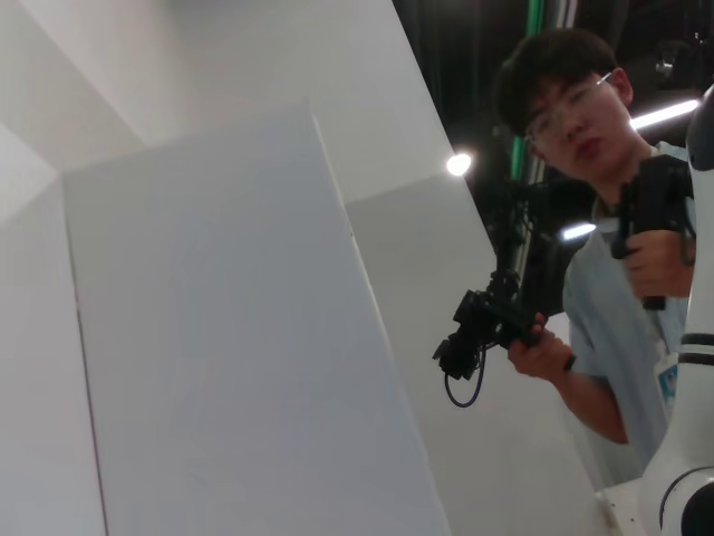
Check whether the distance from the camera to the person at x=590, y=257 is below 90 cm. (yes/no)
no
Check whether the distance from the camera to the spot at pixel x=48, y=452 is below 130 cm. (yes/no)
yes
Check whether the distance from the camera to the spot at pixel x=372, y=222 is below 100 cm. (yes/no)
no
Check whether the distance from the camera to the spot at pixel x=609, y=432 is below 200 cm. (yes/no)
yes
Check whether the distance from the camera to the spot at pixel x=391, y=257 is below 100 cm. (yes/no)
no
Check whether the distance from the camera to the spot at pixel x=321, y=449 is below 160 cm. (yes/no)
yes
